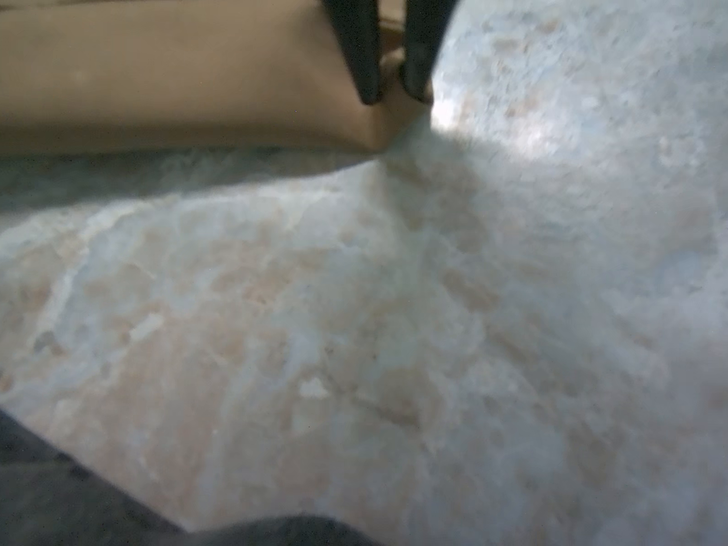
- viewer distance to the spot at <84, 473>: 3.5 in
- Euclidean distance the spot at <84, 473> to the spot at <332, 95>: 4.9 in
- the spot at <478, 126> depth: 3.9 in
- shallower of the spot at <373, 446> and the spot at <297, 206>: the spot at <373, 446>
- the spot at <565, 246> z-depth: 3.4 in
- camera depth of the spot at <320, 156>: 4.1 in
